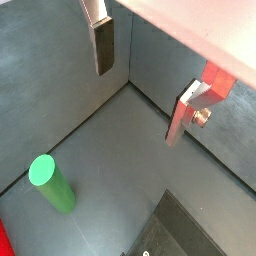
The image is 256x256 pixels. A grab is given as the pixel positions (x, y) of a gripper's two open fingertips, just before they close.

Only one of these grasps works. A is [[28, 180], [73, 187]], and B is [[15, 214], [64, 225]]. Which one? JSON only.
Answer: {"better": "A", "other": "misses"}

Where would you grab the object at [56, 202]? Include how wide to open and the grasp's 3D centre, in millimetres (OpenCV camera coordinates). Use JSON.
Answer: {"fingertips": [[34, 201], [66, 164]], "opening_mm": 54, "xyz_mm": [-105, 57, 223]}

